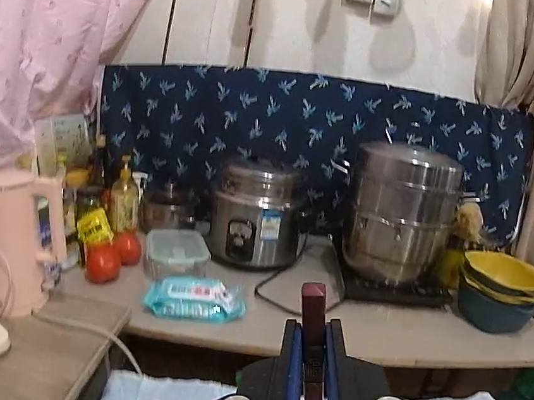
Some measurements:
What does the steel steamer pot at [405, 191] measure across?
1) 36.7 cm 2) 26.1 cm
2)
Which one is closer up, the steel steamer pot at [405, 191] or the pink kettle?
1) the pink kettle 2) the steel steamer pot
1)
